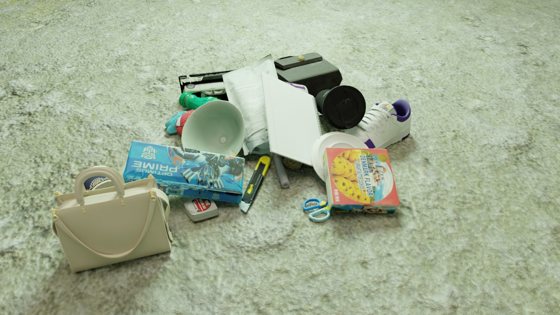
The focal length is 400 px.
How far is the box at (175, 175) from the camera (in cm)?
84.1
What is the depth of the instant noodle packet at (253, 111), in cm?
102.9
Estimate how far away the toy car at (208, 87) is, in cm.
120.5
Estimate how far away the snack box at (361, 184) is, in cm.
86.6
